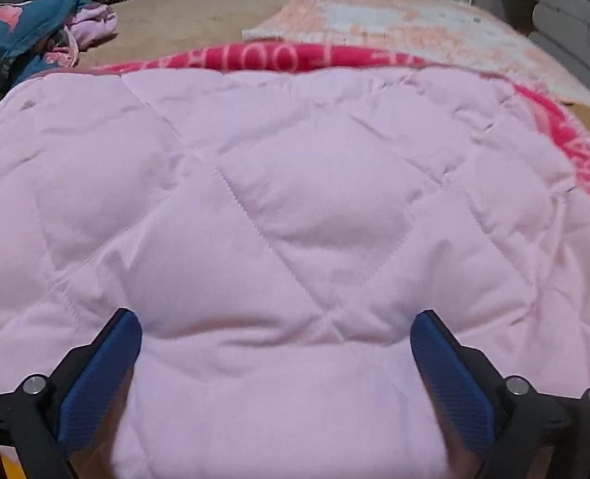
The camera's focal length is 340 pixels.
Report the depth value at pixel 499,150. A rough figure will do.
15 cm
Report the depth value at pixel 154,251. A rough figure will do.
10 cm
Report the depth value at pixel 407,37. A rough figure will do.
55 cm
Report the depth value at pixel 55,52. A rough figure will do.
54 cm
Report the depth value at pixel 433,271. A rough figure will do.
11 cm
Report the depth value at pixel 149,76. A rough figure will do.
20 cm
